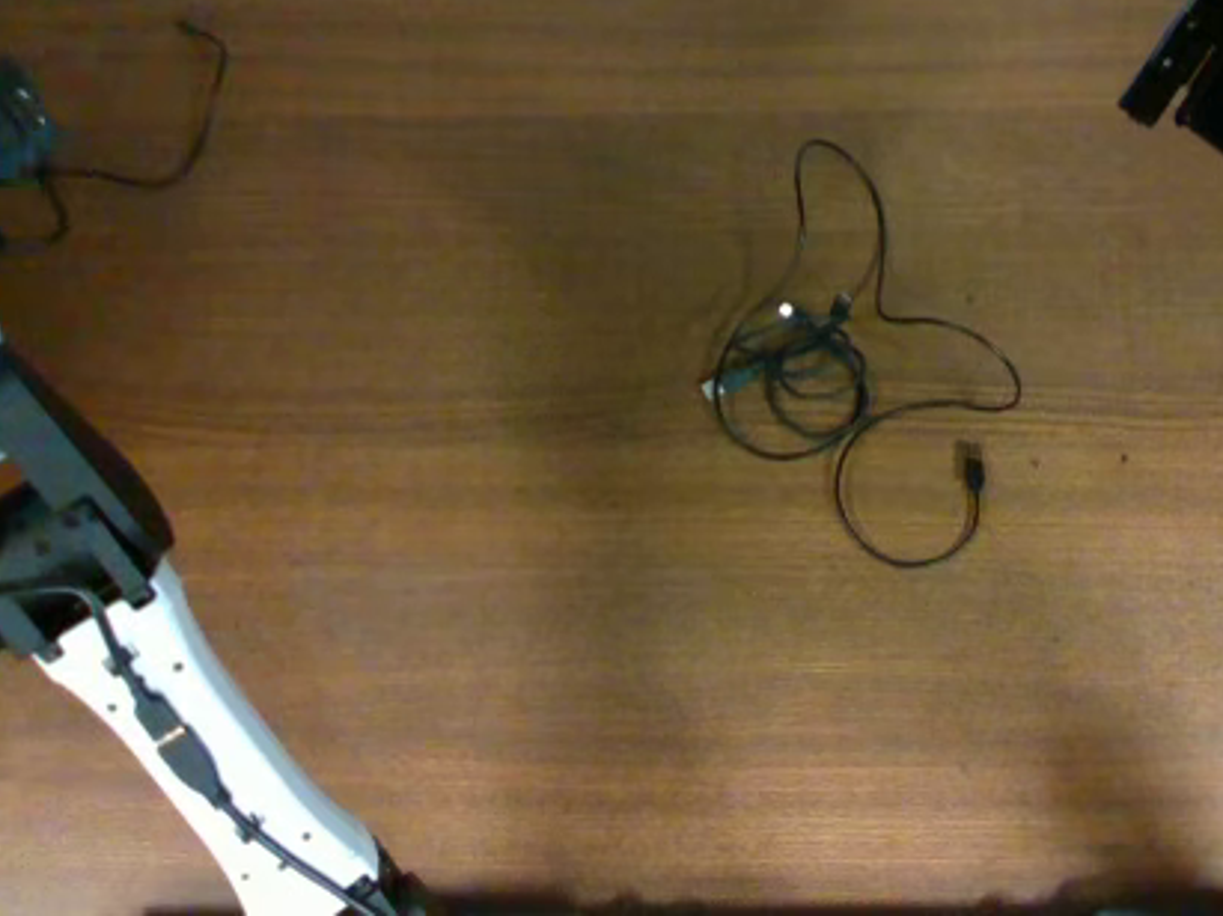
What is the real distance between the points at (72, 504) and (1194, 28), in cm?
55.4
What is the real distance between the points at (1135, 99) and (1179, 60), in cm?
2.6
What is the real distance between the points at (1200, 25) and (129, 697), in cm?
58.8
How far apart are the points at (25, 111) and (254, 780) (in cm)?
51.3
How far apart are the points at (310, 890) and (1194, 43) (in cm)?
59.1
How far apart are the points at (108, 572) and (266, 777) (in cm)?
12.8
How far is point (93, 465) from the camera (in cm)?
60.9
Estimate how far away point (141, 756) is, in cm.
64.3
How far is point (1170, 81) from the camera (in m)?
0.63
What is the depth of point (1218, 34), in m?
0.63
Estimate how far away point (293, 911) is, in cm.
67.3
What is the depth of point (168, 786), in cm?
64.8
